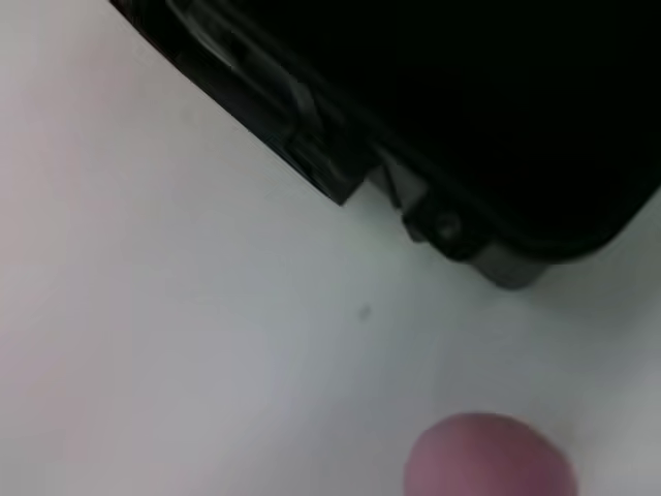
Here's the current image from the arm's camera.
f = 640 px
how far is it point (530, 249) to point (373, 332)
(Unit: m) Leave out the unit.
0.110

What is the distance between the camera and point (300, 138) (m)? Leave out the unit.
0.200

what is distance of point (530, 249) to the camera
(Unit: m) Leave out the unit.
0.145

Can you tell me whether point (331, 411) or point (117, 68) is closer to the camera?
point (331, 411)

Find the depth of point (427, 266). (Unit: m) Leave out the unit.
0.247

How far into the scene is point (373, 332), counting from the camera (m)? Leave out the unit.
0.247

How far away from the viewer does point (87, 321) sit (m)? Leave out the unit.
0.271

what is distance between point (87, 321) and point (117, 68)
(Unit: m) Leave out the unit.
0.115

